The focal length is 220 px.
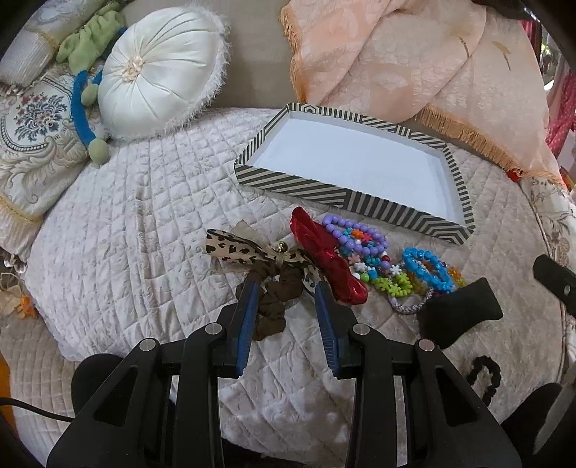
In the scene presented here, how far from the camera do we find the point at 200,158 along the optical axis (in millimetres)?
346

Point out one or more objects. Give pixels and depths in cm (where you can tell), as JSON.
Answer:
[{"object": "quilted bed", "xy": [119, 230], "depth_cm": 25.5}, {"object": "striped tray", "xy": [355, 207], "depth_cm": 25.7}, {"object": "beaded bracelets", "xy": [391, 269]}, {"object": "red bow", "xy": [326, 265], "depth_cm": 17.3}, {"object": "brown scrunchie", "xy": [279, 301], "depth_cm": 18.8}, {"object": "leopard-print bow", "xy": [236, 250], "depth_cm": 20.4}]

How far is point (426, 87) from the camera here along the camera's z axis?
312 mm

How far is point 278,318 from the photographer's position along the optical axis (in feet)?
0.589

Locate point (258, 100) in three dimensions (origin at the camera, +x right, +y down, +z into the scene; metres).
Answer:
(-0.070, -0.353, 0.500)

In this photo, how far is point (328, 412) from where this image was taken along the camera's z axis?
0.464 ft

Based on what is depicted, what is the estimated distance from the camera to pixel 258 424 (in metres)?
0.137

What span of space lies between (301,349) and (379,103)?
47.7cm

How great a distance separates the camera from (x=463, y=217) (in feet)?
0.790

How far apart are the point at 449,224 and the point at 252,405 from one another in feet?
0.925

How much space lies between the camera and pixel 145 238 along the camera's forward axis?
245mm

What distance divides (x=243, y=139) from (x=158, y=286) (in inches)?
11.59

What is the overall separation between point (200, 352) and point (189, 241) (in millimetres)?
202

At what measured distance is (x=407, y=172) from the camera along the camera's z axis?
0.314m

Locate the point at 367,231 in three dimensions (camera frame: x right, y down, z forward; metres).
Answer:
(0.094, -0.005, 0.243)

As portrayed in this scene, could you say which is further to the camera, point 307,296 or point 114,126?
point 114,126

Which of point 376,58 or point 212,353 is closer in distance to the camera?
point 212,353
